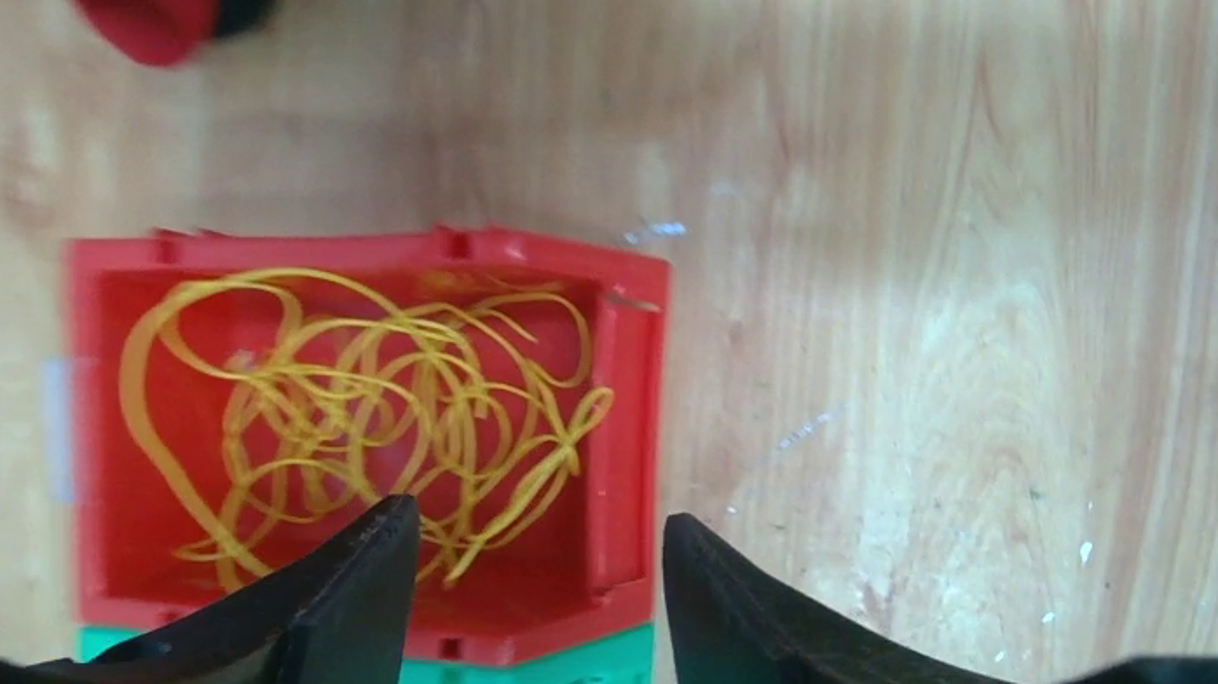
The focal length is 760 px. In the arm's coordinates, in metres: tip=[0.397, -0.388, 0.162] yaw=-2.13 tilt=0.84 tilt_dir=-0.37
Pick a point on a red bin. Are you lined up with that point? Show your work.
Red bin: pixel (636, 438)
Going straight down, the gripper lands at: (601, 471)
Offset right in the picture: about 0.009 m
Offset up in the picture: about 0.009 m
Picture right, in the arm's axes = (cos(yaw), sin(yaw)) = (cos(-2.13), sin(-2.13)) = (-0.531, -0.848)
Picture up, in the arm's axes = (-sin(yaw), cos(yaw)) = (0.848, -0.531)
Move = offset right * picture right + offset up * picture up = 0.009 * (-0.531, -0.848) + 0.009 * (0.848, -0.531) = (0.003, -0.012) m
Target = tip + move = (0.397, -0.388) + (0.003, -0.012) = (0.400, -0.400) m
Distance to move = sqrt(0.003^2 + (-0.012)^2) = 0.012 m
Lined up (within 0.02 m)? 0.012 < 0.02, so yes
